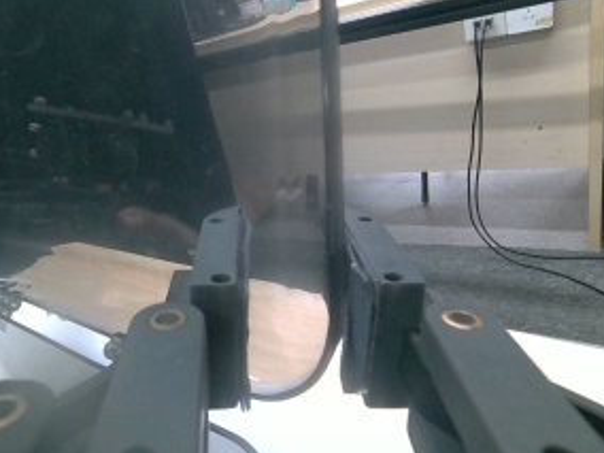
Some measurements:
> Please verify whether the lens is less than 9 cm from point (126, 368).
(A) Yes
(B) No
(A) Yes
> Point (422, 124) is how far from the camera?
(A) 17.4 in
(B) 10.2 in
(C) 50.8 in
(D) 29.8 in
(C) 50.8 in
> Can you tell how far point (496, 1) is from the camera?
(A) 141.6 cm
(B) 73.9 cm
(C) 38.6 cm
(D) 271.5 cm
(B) 73.9 cm
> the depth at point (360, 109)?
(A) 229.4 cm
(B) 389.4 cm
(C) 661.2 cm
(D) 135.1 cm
(D) 135.1 cm
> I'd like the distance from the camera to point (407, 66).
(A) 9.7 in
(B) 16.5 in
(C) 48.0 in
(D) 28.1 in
(C) 48.0 in
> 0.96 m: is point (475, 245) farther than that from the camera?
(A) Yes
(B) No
(A) Yes
